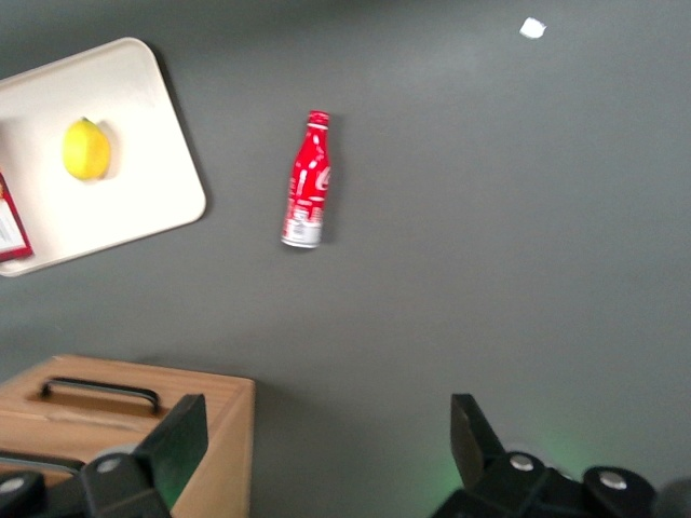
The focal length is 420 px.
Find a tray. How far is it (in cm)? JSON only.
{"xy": [149, 193], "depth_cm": 61.6}
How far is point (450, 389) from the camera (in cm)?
65.7
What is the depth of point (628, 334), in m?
0.626
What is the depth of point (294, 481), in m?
0.701
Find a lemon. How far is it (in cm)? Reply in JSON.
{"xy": [84, 142], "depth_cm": 55.3}
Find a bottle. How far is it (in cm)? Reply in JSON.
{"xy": [308, 188], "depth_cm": 56.5}
